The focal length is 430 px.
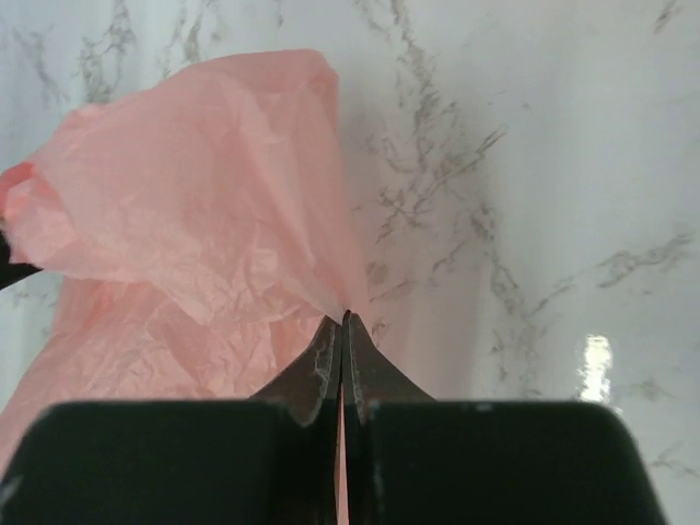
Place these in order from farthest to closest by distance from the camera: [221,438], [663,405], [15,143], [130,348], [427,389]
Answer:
[15,143] > [130,348] > [427,389] > [663,405] > [221,438]

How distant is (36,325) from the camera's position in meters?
0.358

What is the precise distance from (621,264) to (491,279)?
0.056 m

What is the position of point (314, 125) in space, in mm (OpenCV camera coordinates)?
(-15, -60, 185)

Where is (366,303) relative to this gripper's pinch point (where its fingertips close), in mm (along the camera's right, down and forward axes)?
(12, 1, 85)

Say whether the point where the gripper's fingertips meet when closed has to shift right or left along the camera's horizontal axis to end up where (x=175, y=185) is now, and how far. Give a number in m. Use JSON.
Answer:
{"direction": "left", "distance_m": 0.076}

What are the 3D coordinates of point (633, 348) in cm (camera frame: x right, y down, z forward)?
(12.4, 3.7, 18.4)

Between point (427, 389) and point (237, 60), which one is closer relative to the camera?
point (237, 60)

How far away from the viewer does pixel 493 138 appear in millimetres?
212

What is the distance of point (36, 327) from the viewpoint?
0.358 m

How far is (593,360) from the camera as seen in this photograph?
190 millimetres

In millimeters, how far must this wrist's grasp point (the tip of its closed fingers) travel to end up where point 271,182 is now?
69

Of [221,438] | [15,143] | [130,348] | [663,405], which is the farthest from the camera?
[15,143]

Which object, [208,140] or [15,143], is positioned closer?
[208,140]

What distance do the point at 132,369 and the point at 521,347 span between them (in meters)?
0.208

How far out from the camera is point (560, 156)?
0.199 meters

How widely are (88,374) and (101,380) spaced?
1.1cm

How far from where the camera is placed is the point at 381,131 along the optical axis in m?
0.237

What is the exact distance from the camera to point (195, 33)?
0.299 metres

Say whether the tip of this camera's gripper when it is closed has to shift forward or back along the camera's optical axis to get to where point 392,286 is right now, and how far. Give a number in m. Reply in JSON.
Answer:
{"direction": "forward", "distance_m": 0.081}

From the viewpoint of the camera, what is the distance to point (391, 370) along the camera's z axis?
9.4 cm

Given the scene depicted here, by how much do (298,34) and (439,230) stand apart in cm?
15.3

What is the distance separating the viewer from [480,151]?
21.5cm

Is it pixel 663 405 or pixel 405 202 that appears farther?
pixel 405 202

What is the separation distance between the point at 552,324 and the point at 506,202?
0.201 feet

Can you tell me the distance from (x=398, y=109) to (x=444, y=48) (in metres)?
0.039

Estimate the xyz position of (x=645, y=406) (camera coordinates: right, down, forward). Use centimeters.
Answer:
(12.8, 6.1, 18.1)
